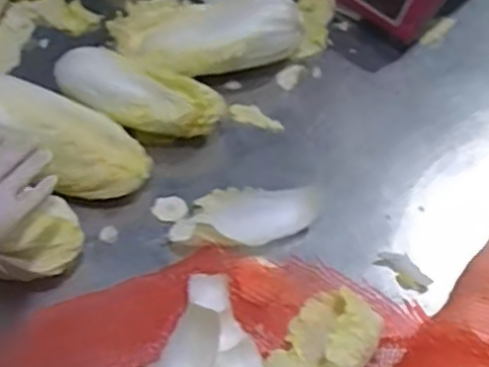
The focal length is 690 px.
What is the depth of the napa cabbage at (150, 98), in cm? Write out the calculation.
Endpoints: (54, 63), (218, 122)
Real span ≈ 20.7 cm
Span in pixels = sqrt((218 - 54)^2 + (122 - 63)^2) = 174 px
Depth = focal length * real span / span in pixels = 690 * 20.7 / 174 = 82.1 cm
